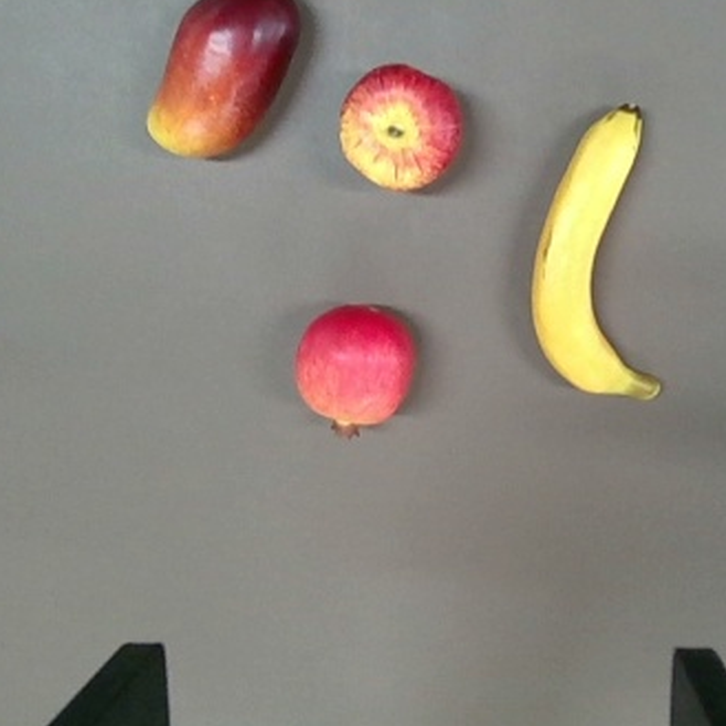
Prompt: To place a cup beside the banana on the side away from the elongated red-yellow fruit seen at (237,38), should it go left or right of the banana in the image?
A) left B) right
Response: B)

Prompt: If the photo were a map with north at the top, would the apple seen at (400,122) be south of the banana?
A) yes B) no
Response: B)

Prompt: From the camera's viewpoint, would 'go right of the elongated red-yellow fruit seen at (237,38)' be a good hint for finding the apple?
A) yes B) no
Response: A)

Prompt: Would a hand coming straight in from the left edge of the frame pass the banana's horizontal position before reaching the apple's?
A) no B) yes
Response: A)

